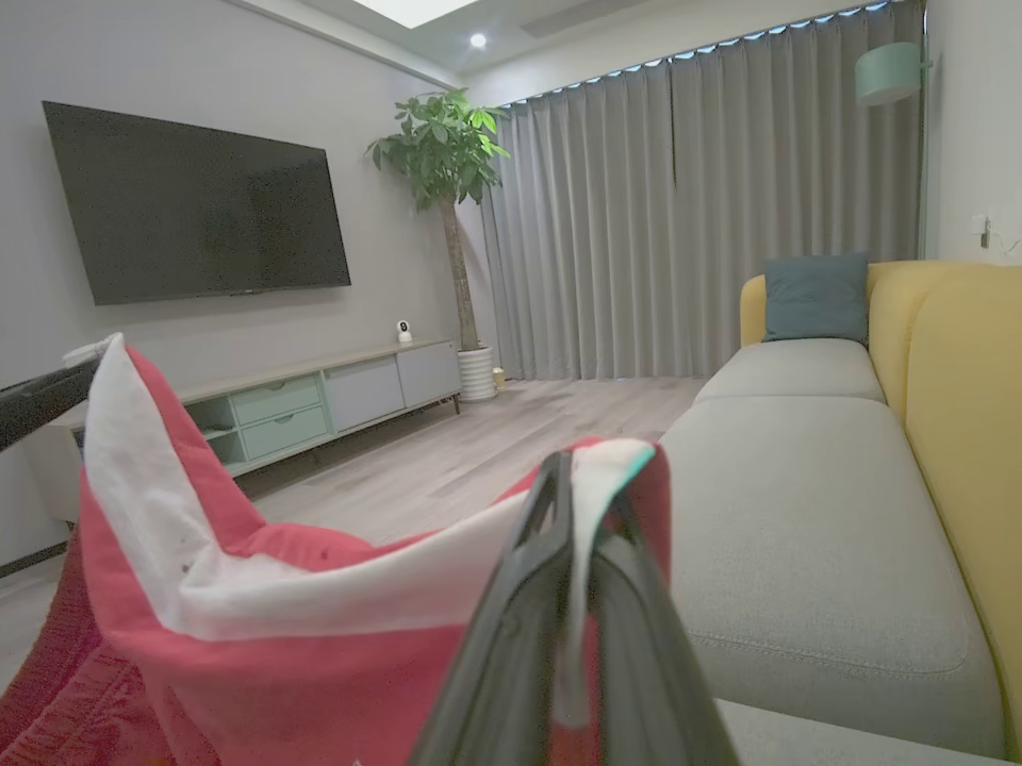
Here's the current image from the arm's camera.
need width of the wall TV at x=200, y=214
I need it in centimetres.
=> ~73.0 centimetres
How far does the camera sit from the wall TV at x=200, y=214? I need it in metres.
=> ~2.226 metres
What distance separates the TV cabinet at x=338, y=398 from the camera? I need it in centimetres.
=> ~257.6 centimetres
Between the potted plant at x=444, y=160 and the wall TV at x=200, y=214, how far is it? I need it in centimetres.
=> ~151.0 centimetres
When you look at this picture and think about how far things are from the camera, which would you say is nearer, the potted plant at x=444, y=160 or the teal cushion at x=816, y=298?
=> the teal cushion
